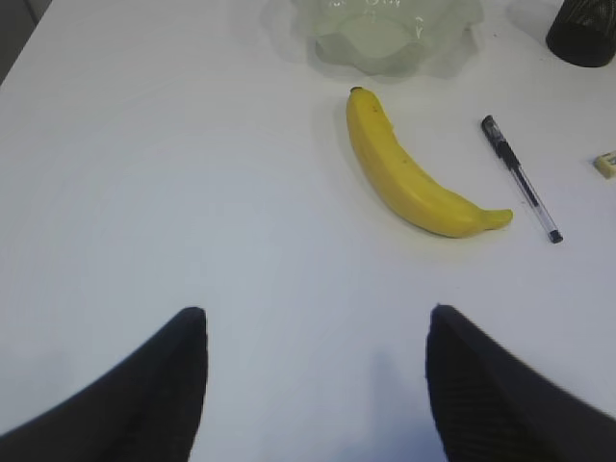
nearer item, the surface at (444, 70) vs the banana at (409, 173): the banana at (409, 173)
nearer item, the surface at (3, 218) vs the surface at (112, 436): the surface at (112, 436)
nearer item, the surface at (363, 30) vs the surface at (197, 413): the surface at (197, 413)
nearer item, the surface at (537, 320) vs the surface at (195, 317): the surface at (195, 317)
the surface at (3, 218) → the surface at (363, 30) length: 43 cm
